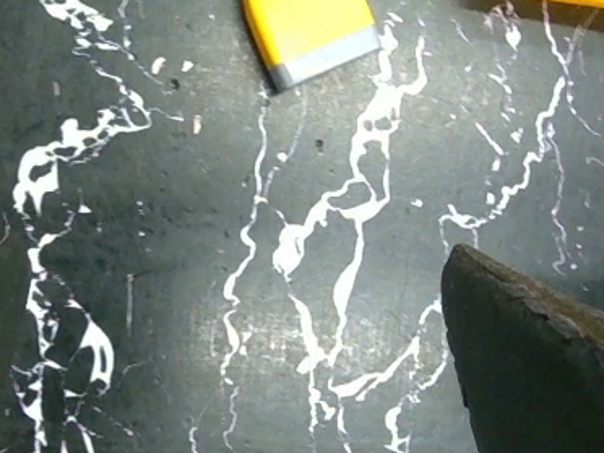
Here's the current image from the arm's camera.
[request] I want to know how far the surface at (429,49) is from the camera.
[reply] 12 in
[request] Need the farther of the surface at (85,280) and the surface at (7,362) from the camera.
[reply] the surface at (85,280)
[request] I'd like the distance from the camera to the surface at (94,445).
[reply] 11 in
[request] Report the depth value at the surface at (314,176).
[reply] 12 in
